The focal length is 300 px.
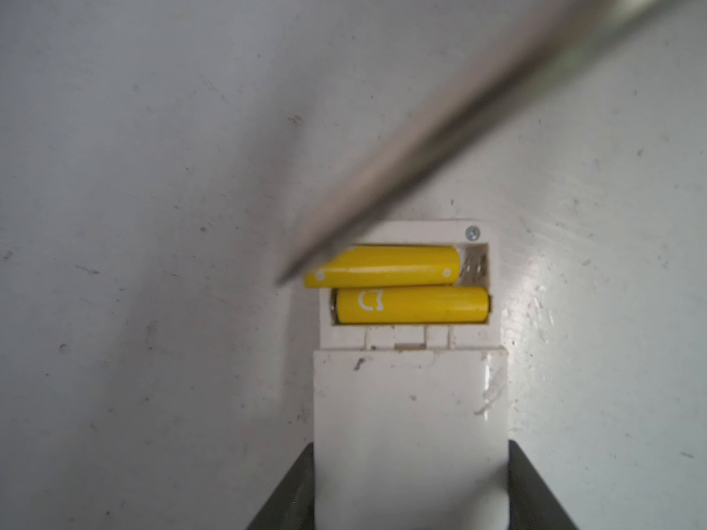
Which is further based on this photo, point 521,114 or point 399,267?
point 521,114

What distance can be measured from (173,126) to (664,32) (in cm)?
21.7

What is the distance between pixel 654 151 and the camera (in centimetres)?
11.7

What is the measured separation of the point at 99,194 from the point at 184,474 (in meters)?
0.108

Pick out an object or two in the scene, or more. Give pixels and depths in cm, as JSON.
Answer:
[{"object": "counter", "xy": [82, 183], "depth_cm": 13.8}, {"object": "remote control", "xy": [408, 413], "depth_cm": 7.3}, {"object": "screwdriver", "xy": [427, 147], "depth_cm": 12.6}]

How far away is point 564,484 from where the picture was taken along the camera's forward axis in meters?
0.107

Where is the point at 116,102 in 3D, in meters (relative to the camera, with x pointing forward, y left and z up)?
(0.140, 0.092, 0.059)

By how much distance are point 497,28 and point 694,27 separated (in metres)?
0.092

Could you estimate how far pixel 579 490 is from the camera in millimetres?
106

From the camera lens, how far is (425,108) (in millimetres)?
128

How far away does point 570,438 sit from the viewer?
0.356 feet

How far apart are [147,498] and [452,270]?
0.463ft

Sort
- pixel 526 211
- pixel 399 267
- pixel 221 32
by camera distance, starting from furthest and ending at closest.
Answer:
pixel 221 32
pixel 526 211
pixel 399 267

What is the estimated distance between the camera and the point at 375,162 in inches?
5.02

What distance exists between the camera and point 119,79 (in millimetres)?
141

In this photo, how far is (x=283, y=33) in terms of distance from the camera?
0.449ft

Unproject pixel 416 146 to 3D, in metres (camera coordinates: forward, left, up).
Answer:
(0.126, -0.028, 0.046)

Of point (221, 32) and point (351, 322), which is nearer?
point (351, 322)
